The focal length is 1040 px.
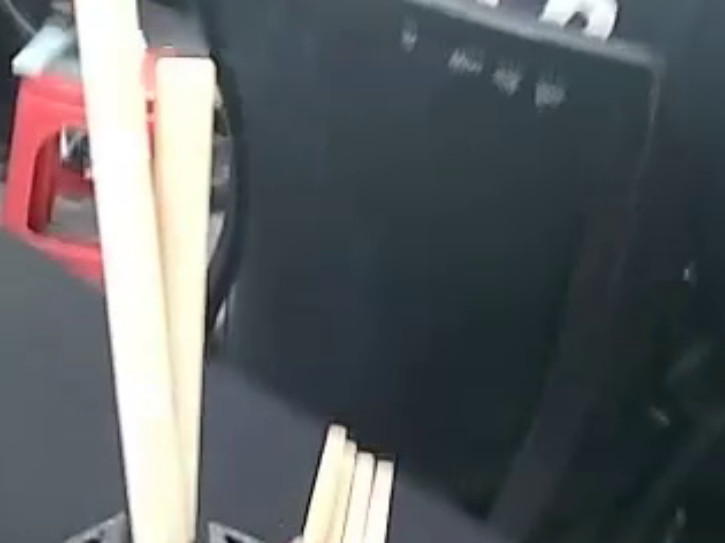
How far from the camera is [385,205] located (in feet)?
2.261

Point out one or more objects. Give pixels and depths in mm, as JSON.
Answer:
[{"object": "chair", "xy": [433, 265], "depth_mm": 684}]

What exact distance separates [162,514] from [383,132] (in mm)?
558

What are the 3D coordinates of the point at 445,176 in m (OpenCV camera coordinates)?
(0.049, -0.057, 0.652)

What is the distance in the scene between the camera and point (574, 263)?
2.099ft

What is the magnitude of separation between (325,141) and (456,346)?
0.160 meters

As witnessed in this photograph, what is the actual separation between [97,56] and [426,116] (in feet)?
1.768

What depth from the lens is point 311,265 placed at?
2.488ft

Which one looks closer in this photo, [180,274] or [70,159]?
[180,274]

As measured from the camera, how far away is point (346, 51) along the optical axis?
657 mm

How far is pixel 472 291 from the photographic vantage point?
0.674 metres

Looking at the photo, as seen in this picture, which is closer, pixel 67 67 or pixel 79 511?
pixel 79 511

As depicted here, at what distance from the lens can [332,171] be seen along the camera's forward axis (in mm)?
707

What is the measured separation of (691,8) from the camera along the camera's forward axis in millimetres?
613

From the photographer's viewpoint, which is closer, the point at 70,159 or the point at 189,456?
the point at 189,456

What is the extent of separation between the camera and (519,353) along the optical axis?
0.686 m

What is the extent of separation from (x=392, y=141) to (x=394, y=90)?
0.033 metres

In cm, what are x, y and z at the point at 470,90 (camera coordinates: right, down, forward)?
(6.0, -10.1, 61.6)
